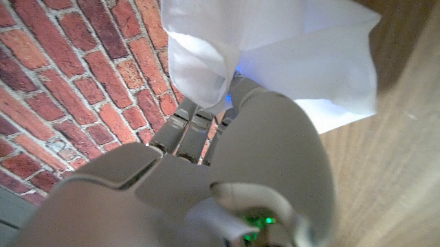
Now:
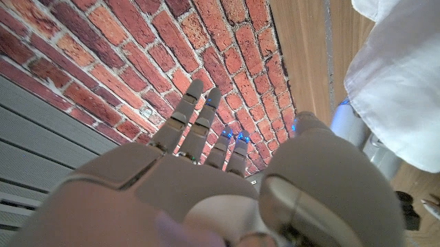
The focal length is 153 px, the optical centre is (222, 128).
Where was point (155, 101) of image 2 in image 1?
[71, 133]
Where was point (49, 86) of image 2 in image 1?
out of view
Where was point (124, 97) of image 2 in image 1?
[26, 125]
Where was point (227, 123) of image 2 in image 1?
hidden
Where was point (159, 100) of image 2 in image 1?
[78, 132]
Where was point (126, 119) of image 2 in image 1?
[21, 152]
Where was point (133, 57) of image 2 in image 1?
[52, 84]
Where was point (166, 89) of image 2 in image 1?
[89, 121]
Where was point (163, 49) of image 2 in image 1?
[92, 82]
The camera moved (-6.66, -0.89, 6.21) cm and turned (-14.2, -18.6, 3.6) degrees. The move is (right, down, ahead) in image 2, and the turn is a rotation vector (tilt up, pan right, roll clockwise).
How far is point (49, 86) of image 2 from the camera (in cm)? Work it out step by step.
Match in image 1: out of view, so can't triangulate
Depth: about 51.1 cm
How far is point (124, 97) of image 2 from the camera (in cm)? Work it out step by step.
Match in image 1: (26, 125)
Lens distortion: small
Without the rotation = (26, 125) rotated by (14.2, 18.6, -3.6) degrees = (118, 100)
Parallax in x = 118 - 124 = -6 px, too small to triangulate
Depth: about 58.9 cm
